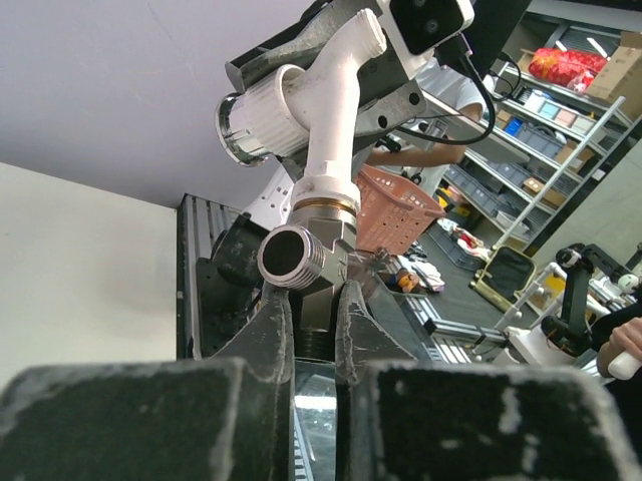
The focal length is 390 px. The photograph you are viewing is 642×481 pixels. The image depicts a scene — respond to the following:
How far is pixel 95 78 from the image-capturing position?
63.7 cm

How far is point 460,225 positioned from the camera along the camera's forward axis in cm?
484.4

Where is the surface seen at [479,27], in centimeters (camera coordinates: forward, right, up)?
(82.5, 33.3, 45.7)

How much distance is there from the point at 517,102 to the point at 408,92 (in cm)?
502.7

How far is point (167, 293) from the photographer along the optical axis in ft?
1.847

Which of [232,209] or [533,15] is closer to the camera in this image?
[232,209]

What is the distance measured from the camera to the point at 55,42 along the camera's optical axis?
1.948 ft

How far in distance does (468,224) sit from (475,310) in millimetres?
1694

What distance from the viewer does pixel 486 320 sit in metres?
3.337

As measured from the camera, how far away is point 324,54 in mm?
167

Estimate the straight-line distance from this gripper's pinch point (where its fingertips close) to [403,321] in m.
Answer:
0.711

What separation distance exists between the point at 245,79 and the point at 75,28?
59.1cm

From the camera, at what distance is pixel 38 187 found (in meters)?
0.609

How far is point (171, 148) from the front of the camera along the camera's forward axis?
29.16 inches

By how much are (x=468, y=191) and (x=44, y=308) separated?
4833 mm

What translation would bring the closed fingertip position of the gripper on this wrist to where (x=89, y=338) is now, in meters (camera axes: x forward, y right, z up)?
(0.296, -0.267, -0.093)

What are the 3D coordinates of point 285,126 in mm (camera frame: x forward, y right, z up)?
(173, -17, 51)

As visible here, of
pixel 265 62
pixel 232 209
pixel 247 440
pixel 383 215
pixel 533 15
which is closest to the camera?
pixel 247 440

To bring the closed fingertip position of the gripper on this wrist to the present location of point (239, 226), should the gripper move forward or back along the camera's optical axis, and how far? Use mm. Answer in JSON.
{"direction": "forward", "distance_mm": 361}

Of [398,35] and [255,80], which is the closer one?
[255,80]

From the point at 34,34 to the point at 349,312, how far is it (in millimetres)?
729

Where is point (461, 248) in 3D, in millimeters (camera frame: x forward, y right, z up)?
(4198, 1485, -73)

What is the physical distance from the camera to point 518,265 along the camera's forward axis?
3.941m

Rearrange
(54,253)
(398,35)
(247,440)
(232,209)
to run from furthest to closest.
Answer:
(232,209) > (54,253) > (398,35) > (247,440)

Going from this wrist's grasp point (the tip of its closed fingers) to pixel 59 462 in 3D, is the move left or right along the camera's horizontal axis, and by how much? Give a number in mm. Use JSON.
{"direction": "left", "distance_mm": 18}

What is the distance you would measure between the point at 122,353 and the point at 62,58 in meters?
0.481

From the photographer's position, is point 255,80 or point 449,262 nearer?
point 255,80
